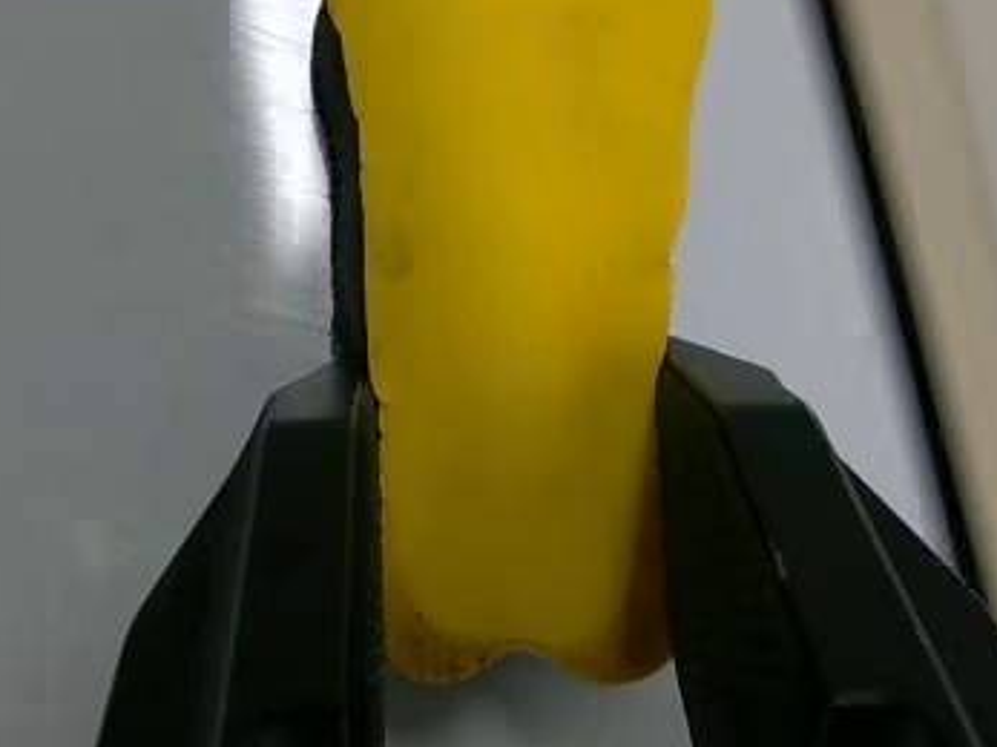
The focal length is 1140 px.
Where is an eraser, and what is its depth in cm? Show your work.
Location: (524, 377)
Edge pixels: (333, 284), (672, 301)
Size in pixels = √((672 − 333)² + (301 − 284)²) = 339 px
Physical size ≈ 2.9 cm
Depth = focal length × physical size / size in pixels = 1140 × 2.9 / 339 = 9.8 cm
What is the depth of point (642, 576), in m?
0.090
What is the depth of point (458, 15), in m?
0.096
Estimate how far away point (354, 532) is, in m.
0.071
